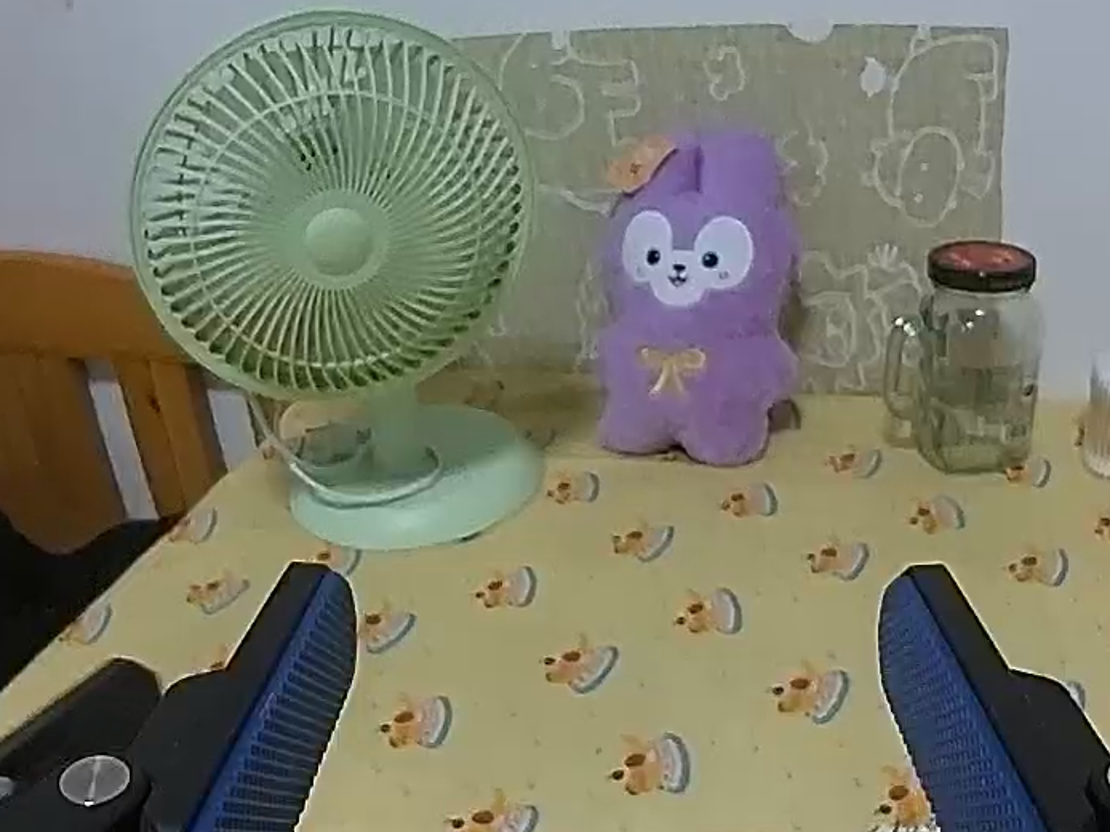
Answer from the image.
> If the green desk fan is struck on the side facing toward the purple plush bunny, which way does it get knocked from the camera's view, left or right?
Left.
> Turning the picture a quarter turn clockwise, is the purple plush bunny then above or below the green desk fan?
Below.
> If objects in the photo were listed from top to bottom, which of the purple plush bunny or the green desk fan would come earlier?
The green desk fan.
